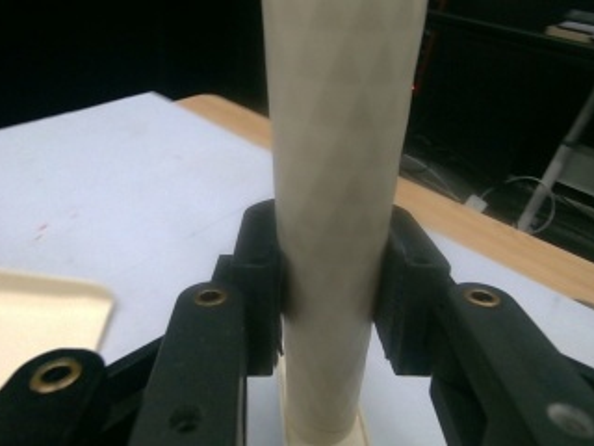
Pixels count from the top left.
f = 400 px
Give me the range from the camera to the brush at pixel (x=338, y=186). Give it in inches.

About 2.8 inches.

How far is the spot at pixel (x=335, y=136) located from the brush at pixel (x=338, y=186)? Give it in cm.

About 0.9 centimeters.

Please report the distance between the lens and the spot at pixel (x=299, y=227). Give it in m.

About 0.079 meters.

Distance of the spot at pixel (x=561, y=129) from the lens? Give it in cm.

About 138.4 centimeters.

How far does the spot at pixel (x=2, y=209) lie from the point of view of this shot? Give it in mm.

About 315 millimeters.

